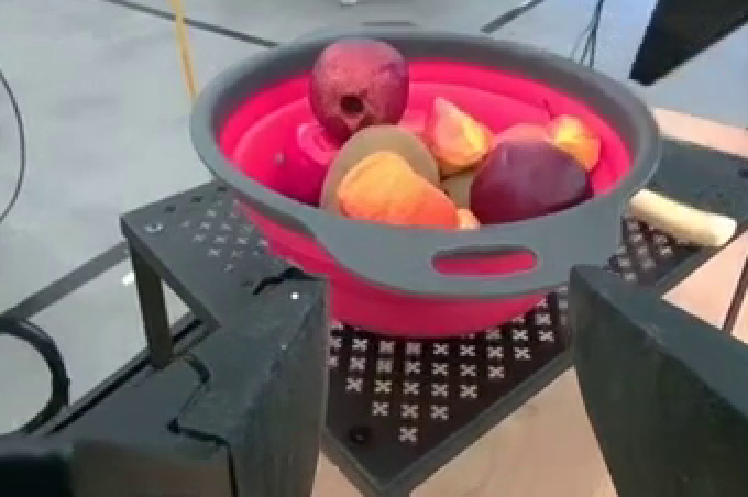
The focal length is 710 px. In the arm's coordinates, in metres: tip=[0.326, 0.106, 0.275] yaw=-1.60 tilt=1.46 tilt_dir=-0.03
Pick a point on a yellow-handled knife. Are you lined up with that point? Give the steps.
Yellow-handled knife: pixel (683, 221)
Where the gripper would land if lowered straight down: below the picture
Error right in the picture ≈ 0.149 m
Error up in the picture ≈ 0.224 m
Picture right, in the arm's axes = (cos(yaw), sin(yaw)) = (cos(-1.60), sin(-1.60)) = (-0.029, -1.000)
Picture up, in the arm's axes = (-sin(yaw), cos(yaw)) = (1.000, -0.029)
Move = error right × picture right + error up × picture up = 0.149 × (-0.029, -1.000) + 0.224 × (1.000, -0.029) = (0.220, -0.155) m
Goal = tip + move = (0.326, 0.106) + (0.220, -0.155) = (0.546, -0.049) m
Length of the move = √(0.220² + (-0.155)²) = 0.269 m
Lined up (within 0.02 m)? 0.269 ≥ 0.02, so no
